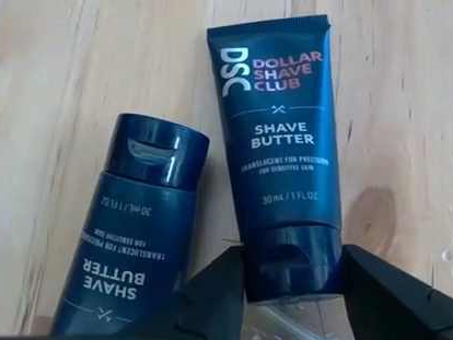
Cutting a strip off one side of this photo to lose the dark blue tube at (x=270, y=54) but keep the small dark blue bottle at (x=127, y=273), which side should I cut, left or right?
[a] left
[b] right
Answer: [b] right
Which is nearer to bumping into the bottom border of the picture: the cap at (x=159, y=149) or the dark blue tube?
[a] the dark blue tube
[b] the cap
Answer: [b] the cap
When the dark blue tube and the small dark blue bottle at (x=127, y=273) are slid together sideways, which edge of the dark blue tube makes contact, right or left?
[a] right
[b] left
Answer: [b] left
If a level laser beam moves downward across the image from its top, which of the cap at (x=159, y=149) or the dark blue tube does it cross first?
[a] the dark blue tube
[b] the cap
Answer: [a] the dark blue tube
